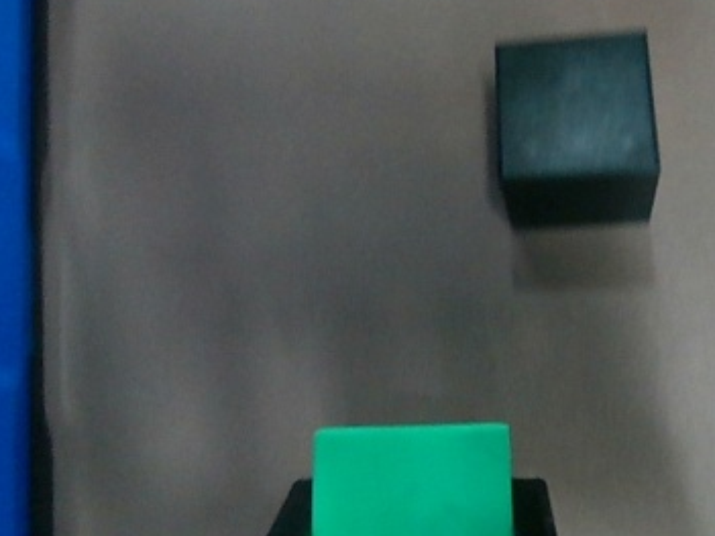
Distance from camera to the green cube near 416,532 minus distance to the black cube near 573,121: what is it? Approximately -1.2 in
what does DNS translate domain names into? IP addresses
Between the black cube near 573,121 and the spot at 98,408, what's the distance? Approximately 5.6 in
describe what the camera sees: A bright green block sits between dark gripper jaws at the bottom edge, with a dark cube on a grey-brown surface at the upper right and a blue strip along the left edge.
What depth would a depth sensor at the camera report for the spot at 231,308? Approximately 8.5 in
